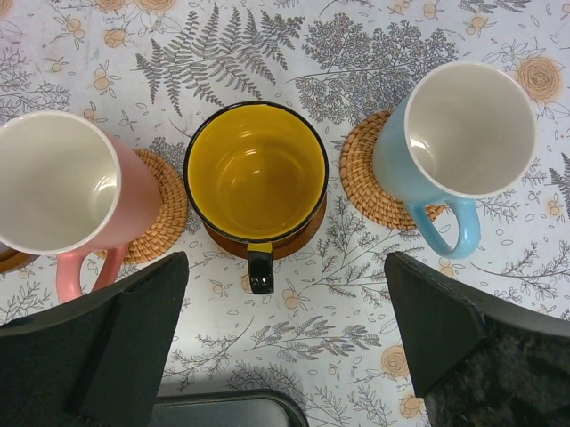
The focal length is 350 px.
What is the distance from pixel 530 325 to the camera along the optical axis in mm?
71

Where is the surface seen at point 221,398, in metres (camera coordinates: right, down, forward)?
(-0.055, 0.150, 0.285)

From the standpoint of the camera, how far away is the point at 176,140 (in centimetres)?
30.6

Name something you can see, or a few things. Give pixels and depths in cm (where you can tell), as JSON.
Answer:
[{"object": "dark coaster", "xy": [298, 236]}, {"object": "light blue cup", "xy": [468, 129], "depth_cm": 25.0}, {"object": "pink cup", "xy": [58, 182], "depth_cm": 24.6}, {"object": "yellow cup", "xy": [256, 169], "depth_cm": 29.7}]

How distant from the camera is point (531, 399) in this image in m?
0.064

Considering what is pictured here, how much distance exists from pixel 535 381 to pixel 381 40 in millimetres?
327

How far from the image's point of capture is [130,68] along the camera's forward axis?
1.018ft

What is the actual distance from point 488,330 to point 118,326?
8.9cm

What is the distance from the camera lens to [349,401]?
0.294 metres

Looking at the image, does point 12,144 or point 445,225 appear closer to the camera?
point 12,144

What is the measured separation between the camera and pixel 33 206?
22.2cm

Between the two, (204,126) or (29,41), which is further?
(29,41)

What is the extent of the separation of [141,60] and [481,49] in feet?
1.032

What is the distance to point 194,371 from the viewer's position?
29.2 cm

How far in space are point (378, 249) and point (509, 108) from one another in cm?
14.5

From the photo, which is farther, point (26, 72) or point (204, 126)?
point (26, 72)

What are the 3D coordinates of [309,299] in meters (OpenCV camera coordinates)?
(0.018, 0.070, 0.300)

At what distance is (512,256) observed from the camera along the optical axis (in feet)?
1.015
